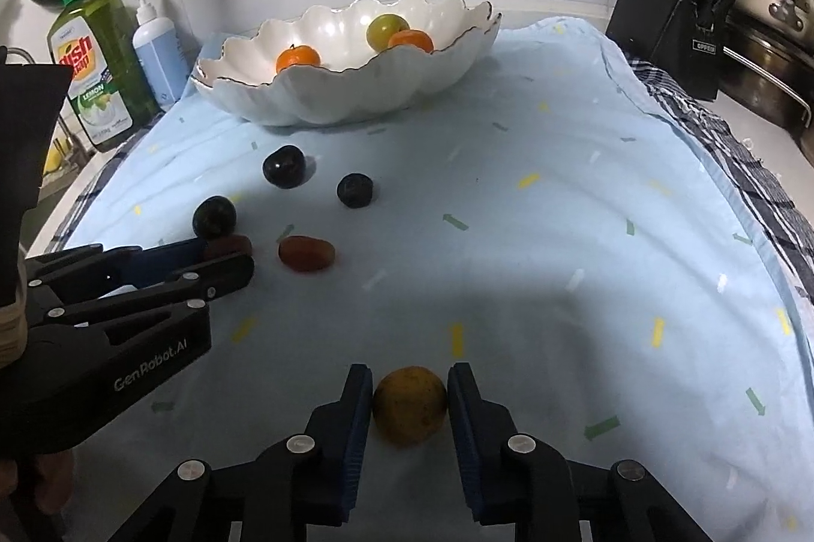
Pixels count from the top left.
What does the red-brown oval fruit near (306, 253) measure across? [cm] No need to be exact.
2 centimetres

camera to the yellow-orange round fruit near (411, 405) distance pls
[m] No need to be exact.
0.11 metres

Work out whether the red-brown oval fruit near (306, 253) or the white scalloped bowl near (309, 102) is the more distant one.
The white scalloped bowl

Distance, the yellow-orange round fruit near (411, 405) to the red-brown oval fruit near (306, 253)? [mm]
98 millimetres

